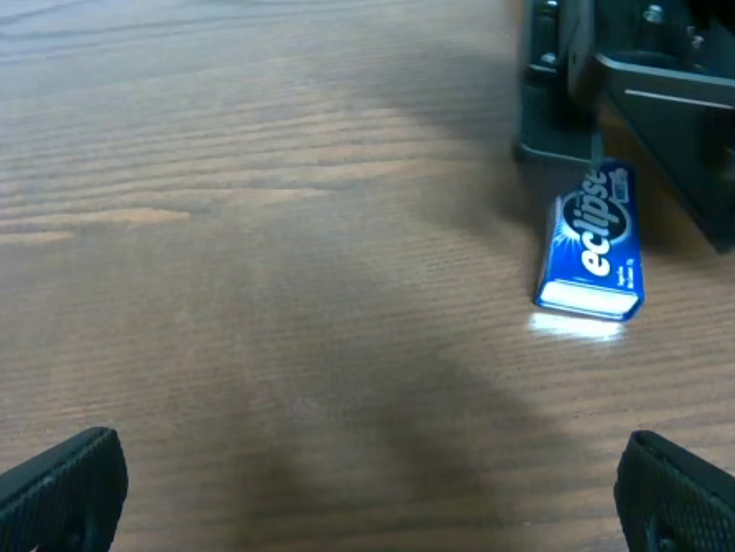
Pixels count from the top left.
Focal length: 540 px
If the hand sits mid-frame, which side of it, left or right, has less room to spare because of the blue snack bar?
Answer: right
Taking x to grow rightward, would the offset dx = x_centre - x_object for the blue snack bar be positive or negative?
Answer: negative
